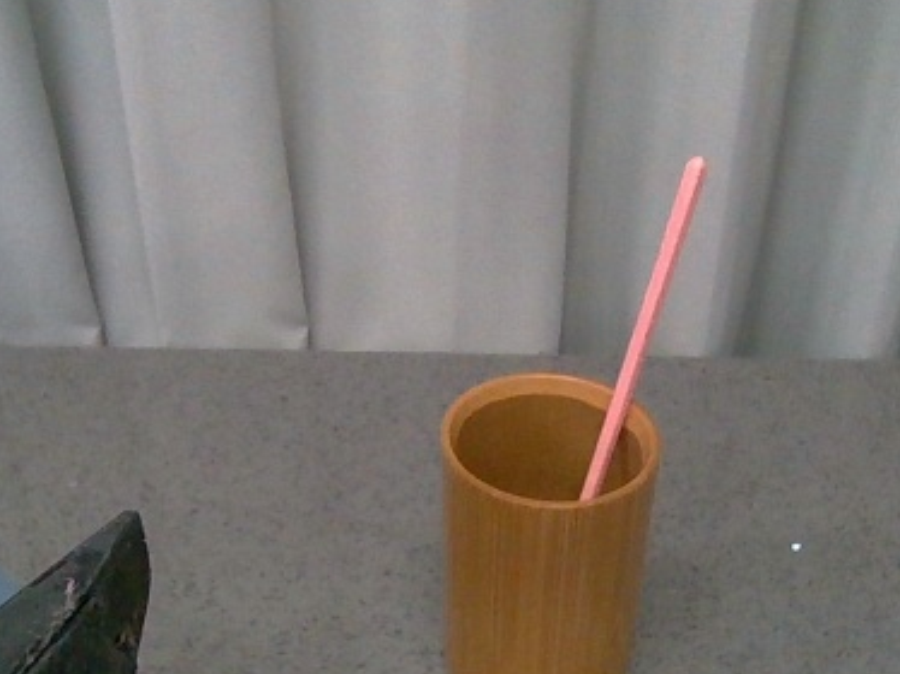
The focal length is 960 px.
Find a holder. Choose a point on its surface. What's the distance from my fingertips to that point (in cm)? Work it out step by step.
Where the fingertips would meet: pixel (518, 537), depth: about 10.0 cm
Holder: pixel (549, 566), depth: about 34.5 cm
Forward = object depth - fingertip depth = 34.5 - 10.0 = 24.5 cm
Right of the fingertips: about 3.1 cm
Down from the fingertips: about 6.6 cm
Total distance = sqrt(forward^2 + right^2 + down^2) = sqrt(24.5^2 + 3.1^2 + 6.6^2) = 25.6 cm
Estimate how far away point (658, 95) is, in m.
0.584
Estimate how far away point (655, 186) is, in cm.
61.2
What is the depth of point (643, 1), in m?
0.564
